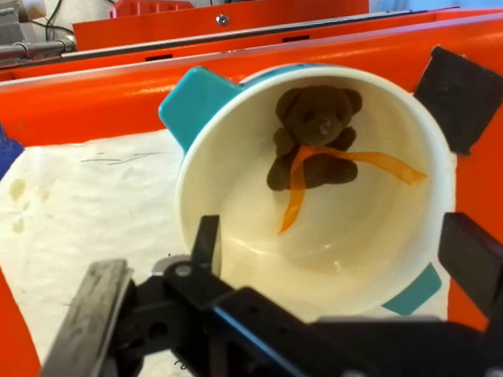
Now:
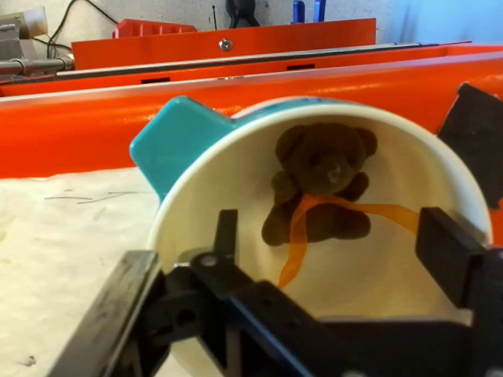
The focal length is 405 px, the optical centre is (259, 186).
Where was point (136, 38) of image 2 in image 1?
[135, 17]
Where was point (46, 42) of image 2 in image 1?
[44, 25]
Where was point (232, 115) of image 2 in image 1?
[240, 81]
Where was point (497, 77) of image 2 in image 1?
[466, 40]
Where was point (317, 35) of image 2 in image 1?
[311, 6]
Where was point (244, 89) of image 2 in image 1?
[247, 59]
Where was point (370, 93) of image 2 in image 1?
[355, 57]
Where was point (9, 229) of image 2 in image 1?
[51, 189]
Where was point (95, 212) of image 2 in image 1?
[124, 172]
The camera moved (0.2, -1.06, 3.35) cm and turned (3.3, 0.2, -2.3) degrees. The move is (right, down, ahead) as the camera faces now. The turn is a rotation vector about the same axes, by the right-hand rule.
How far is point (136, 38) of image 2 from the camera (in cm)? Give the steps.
In image 1: (135, 17)
Lens distortion: small
Without the rotation = (135, 17) rotated by (-3.3, -0.2, 2.3) degrees = (143, 39)
Shift in x = 143 − 136 = 7 px, too small to triangulate
Depth ≈ 69.8 cm
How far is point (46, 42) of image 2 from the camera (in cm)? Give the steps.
In image 1: (44, 25)
Lens distortion: small
Without the rotation = (44, 25) rotated by (-3.3, -0.2, 2.3) degrees = (53, 43)
Shift in x = 53 − 46 = 7 px, too small to triangulate
Depth ≈ 103.6 cm
